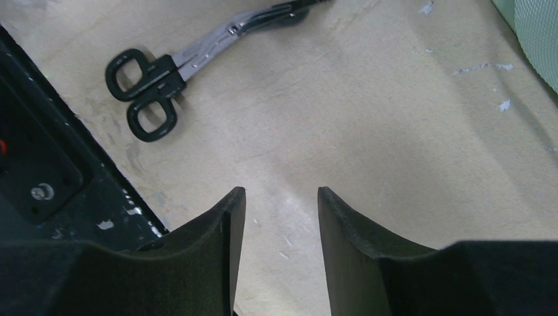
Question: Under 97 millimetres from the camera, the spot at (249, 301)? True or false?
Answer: False

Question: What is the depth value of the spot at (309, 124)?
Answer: 183 millimetres

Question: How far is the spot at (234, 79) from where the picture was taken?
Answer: 185 millimetres

